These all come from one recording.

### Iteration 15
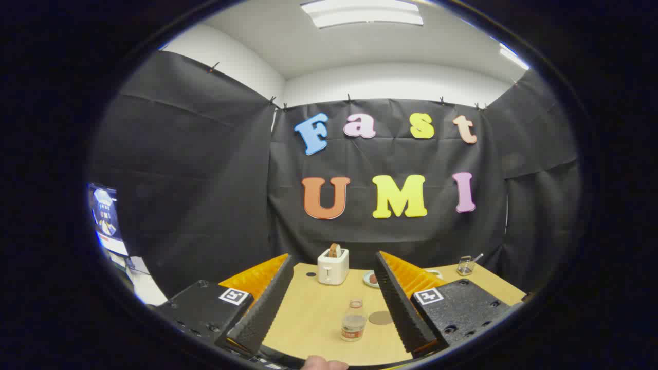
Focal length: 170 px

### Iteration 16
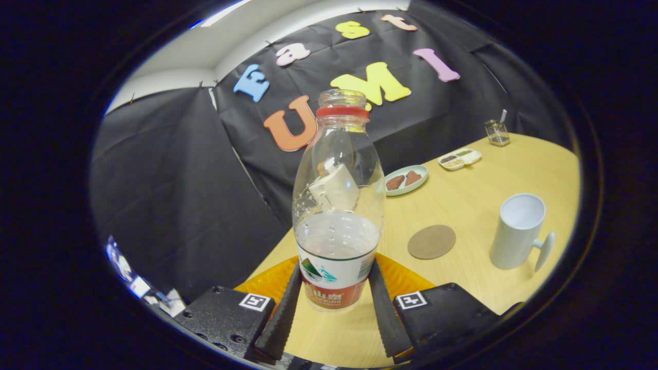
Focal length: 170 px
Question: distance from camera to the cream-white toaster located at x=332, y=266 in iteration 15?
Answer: Roughly 66.4 cm


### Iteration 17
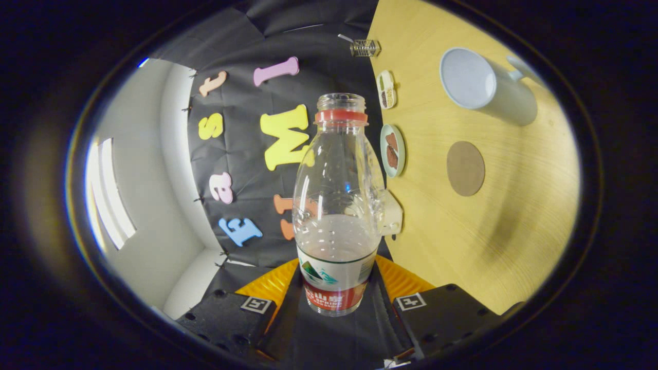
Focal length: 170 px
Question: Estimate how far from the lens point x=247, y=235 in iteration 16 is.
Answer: Roughly 79.1 cm

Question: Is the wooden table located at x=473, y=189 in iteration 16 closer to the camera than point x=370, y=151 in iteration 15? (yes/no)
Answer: Yes

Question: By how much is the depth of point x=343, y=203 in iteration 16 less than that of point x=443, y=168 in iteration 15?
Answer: 84.7 cm

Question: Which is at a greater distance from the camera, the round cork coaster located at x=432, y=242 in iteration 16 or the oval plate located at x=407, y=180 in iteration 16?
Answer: The oval plate

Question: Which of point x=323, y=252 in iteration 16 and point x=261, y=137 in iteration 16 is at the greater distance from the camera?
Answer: Point x=261, y=137 in iteration 16

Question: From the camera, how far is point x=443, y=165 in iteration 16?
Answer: Roughly 53.2 cm

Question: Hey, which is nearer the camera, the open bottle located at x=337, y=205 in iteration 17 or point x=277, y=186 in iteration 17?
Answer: The open bottle located at x=337, y=205 in iteration 17

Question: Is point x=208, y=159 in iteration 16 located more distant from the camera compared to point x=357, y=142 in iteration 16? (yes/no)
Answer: Yes

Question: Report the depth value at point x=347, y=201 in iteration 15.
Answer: Roughly 99.6 cm

